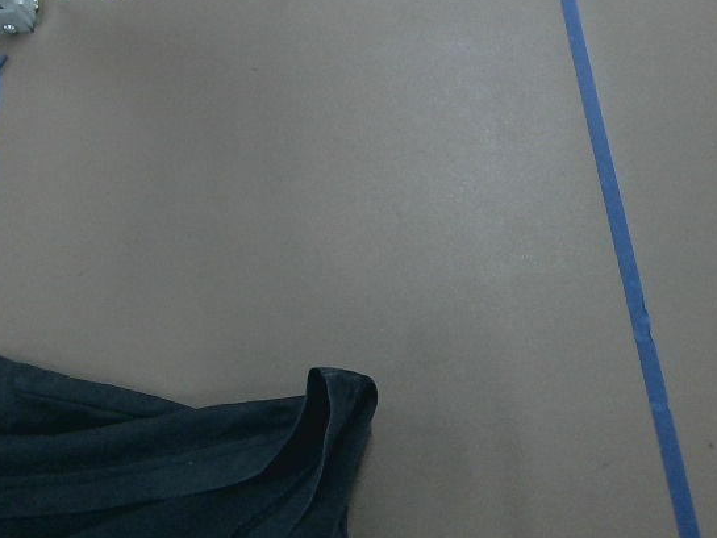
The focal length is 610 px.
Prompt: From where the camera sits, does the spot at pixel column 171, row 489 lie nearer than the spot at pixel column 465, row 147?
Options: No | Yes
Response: Yes

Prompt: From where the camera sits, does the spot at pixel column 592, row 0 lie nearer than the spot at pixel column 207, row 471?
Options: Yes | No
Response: No

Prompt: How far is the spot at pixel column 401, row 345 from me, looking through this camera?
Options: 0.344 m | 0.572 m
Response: 0.344 m

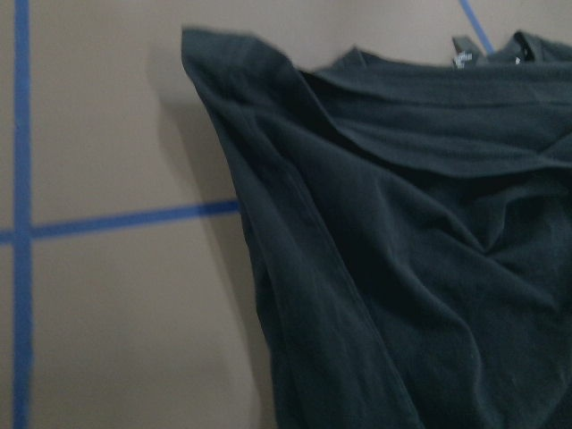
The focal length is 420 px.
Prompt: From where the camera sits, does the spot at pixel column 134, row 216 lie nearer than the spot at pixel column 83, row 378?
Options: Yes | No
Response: No

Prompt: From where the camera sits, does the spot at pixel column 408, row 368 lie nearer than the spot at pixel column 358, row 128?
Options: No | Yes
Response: Yes

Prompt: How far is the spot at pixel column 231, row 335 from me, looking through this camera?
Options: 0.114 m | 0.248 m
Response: 0.248 m

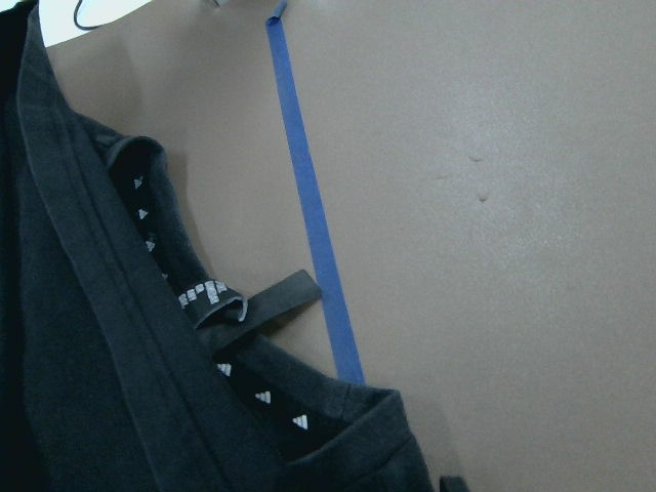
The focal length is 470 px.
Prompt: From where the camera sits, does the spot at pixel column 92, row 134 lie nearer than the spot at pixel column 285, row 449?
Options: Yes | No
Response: No

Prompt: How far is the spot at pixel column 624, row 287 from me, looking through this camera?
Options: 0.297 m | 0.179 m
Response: 0.179 m

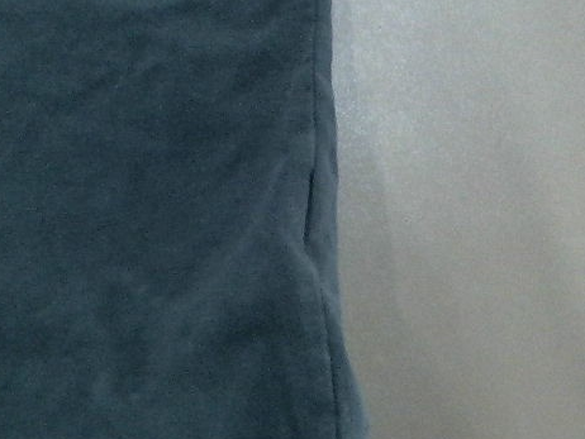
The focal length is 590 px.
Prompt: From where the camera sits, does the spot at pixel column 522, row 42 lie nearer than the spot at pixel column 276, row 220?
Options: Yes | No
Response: No

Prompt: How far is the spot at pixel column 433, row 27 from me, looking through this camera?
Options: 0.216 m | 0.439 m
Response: 0.216 m

